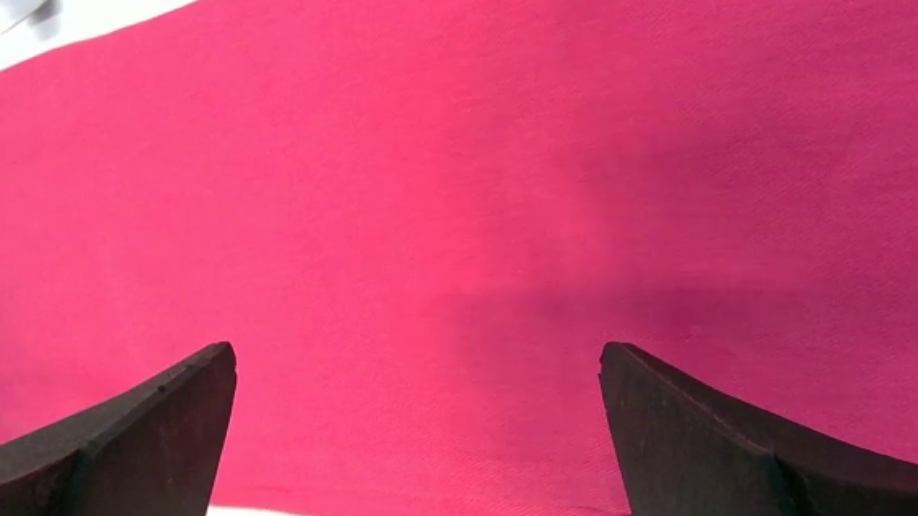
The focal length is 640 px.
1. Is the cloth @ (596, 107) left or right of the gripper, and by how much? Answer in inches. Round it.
right by 2 inches
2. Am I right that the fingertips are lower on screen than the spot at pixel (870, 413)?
no
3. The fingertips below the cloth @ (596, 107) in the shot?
yes
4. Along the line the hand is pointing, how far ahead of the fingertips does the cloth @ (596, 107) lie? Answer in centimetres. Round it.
8 centimetres
